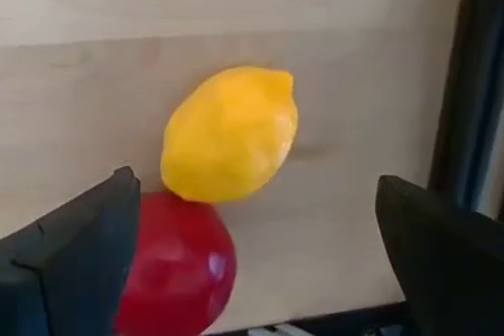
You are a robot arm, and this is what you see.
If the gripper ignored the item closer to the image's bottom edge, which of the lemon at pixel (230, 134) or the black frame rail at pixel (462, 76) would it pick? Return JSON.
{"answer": "the black frame rail"}
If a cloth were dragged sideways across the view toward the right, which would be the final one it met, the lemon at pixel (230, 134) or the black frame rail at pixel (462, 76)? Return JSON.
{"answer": "the black frame rail"}
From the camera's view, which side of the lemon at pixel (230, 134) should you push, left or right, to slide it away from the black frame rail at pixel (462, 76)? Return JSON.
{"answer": "right"}
